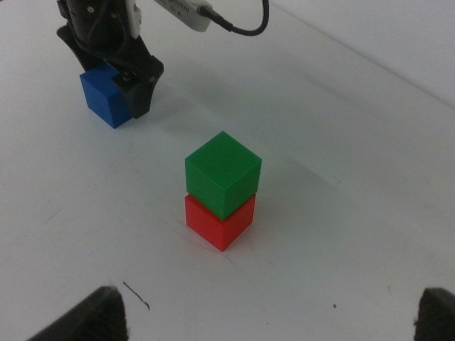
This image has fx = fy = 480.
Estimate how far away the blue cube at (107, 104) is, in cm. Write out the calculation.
Physical size ≈ 7.1 cm
Edges: (95, 66), (115, 127)
Size in the image = √((115 − 95)² + (127 − 66)²) = 64 px
Distance from the camera = focal length × physical size / size in the image = 480 × 7.1 / 64 = 53.2 cm
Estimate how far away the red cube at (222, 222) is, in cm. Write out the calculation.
Physical size ≈ 6.6 cm
Edges: (186, 222), (249, 223)
Size in the image = √((249 − 186)² + (223 − 222)²) = 63 px
Distance from the camera = focal length × physical size / size in the image = 480 × 6.6 / 63 = 50.3 cm
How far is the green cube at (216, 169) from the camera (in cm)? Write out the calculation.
Physical size ≈ 6.9 cm
Edges: (195, 151), (250, 197)
Size in the image = √((250 − 195)² + (197 − 151)²) = 72 px
Distance from the camera = focal length × physical size / size in the image = 480 × 6.9 / 72 = 46.0 cm
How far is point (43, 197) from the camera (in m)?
0.516
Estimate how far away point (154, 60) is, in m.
0.508
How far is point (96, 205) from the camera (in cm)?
51.5
